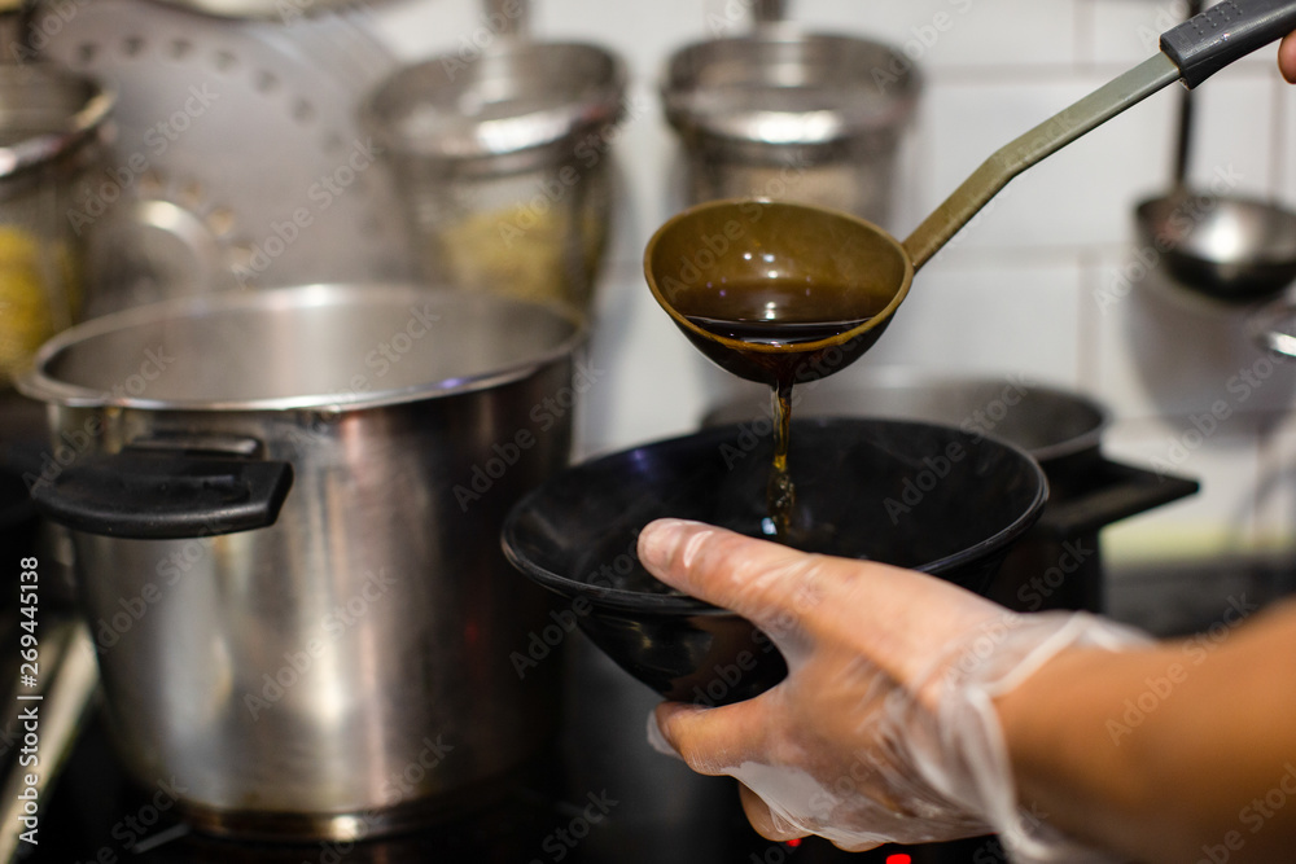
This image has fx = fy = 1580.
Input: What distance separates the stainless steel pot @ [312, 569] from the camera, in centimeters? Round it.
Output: 61 cm
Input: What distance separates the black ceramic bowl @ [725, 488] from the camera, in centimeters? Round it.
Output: 63 cm
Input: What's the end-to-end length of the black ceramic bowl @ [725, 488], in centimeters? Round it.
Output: 20 cm
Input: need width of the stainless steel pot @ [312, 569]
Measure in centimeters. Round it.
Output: 22 cm
